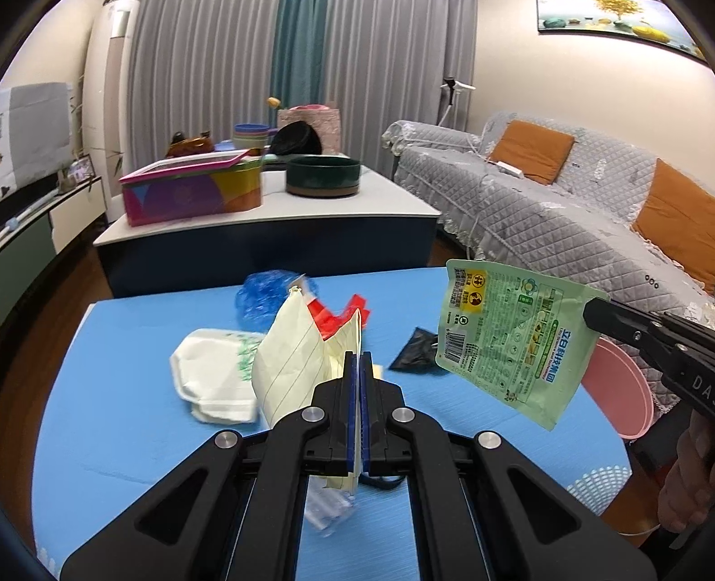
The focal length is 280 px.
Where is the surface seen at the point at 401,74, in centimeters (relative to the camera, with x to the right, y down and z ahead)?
(36.4, -178.1, 176.5)

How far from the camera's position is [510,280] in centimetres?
16.3

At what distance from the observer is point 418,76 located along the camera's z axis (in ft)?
5.898

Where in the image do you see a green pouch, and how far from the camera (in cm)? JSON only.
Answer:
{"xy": [508, 339], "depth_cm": 17.1}

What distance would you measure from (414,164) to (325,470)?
166.0 centimetres

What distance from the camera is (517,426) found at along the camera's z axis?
234mm

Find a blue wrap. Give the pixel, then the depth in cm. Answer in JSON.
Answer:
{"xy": [264, 294], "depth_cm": 33.8}

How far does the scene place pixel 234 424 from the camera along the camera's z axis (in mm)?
218

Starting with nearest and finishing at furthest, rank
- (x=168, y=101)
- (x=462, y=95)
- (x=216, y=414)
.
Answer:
(x=216, y=414)
(x=168, y=101)
(x=462, y=95)

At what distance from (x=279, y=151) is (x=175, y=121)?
64.59 inches

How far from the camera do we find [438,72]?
1803 mm

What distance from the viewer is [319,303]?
1.186ft

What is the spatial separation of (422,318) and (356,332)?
0.264 meters

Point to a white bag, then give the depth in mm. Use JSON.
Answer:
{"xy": [214, 375], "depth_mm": 219}

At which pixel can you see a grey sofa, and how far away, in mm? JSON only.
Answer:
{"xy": [562, 213], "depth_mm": 666}

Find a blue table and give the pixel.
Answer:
[133,429]

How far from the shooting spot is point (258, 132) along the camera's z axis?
0.739m

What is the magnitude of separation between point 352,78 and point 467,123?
3.676 ft

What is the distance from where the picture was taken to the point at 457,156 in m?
1.438

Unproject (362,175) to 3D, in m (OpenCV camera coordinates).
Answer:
(0.013, -0.290, 0.660)

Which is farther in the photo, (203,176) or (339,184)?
(339,184)

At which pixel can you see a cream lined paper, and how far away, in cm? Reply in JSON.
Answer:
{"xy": [291, 353], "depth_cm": 12.1}

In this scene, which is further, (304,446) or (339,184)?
(339,184)
